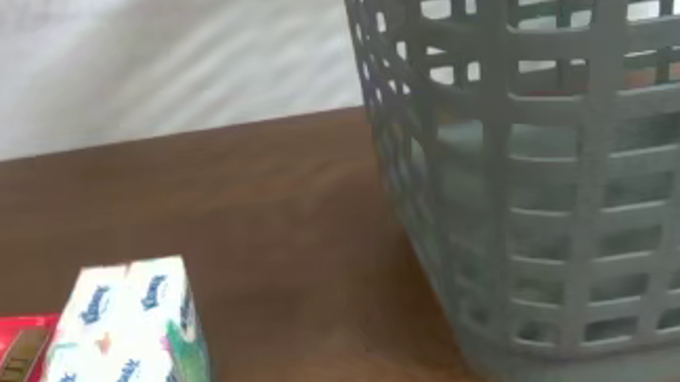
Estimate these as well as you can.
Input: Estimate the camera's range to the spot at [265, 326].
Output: Somewhere near 37.8 cm.
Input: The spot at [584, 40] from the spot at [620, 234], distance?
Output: 8.9 cm or so.
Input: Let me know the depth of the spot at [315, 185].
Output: I'd say 51.4 cm.
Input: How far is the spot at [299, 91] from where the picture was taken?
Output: 62.3 cm from the camera.
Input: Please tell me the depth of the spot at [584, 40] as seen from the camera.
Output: The camera is 20.9 cm from the spot at [584, 40].
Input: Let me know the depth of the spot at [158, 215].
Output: Somewhere near 50.0 cm.
